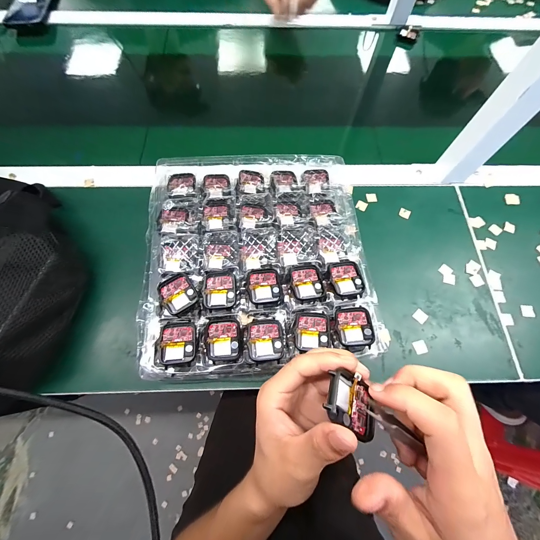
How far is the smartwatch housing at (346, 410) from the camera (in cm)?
18.0
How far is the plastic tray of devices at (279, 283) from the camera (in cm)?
32.3
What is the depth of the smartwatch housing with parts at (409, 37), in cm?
57.7
